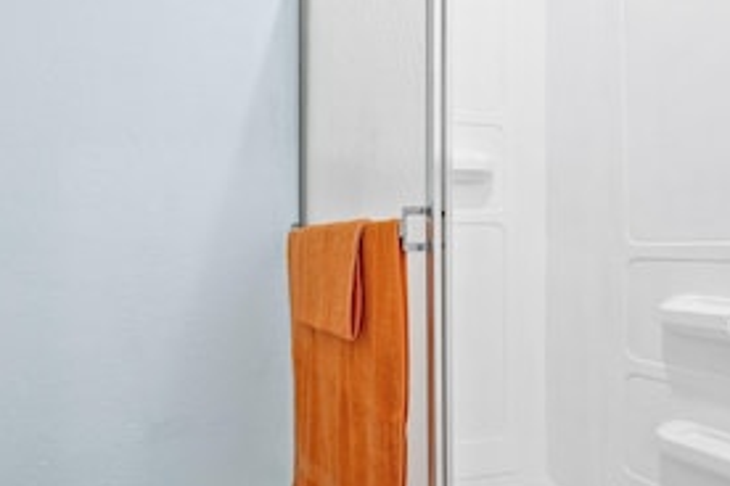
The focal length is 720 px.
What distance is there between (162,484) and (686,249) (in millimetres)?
1239

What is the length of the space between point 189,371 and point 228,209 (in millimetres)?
376

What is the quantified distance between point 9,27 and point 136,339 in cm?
71

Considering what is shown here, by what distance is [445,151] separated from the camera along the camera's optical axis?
39.6 inches

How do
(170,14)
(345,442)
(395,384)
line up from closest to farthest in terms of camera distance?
(395,384) → (345,442) → (170,14)

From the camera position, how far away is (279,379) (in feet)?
5.48

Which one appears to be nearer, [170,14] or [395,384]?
[395,384]

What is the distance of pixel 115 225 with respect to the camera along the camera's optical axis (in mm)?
1532

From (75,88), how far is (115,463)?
82 cm

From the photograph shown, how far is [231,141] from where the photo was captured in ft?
5.34

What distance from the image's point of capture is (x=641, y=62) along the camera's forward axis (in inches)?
64.5

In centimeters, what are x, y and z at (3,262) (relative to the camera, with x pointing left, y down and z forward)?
(75, 4, 145)

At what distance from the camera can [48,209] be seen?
1480 millimetres

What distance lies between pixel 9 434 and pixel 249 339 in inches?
21.2

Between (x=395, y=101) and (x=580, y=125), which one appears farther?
(x=580, y=125)

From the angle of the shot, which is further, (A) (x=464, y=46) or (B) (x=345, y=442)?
(A) (x=464, y=46)

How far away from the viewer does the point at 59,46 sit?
1.49 meters

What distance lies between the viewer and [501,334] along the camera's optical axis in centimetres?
188

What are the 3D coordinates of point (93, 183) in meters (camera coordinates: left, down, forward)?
(0.59, -0.13, 1.51)

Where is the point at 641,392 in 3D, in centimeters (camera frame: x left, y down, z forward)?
(-62, 34, 164)

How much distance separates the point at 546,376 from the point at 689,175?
0.67 meters

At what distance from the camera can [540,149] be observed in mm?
1926

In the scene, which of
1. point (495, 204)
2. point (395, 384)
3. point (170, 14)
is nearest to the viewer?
point (395, 384)
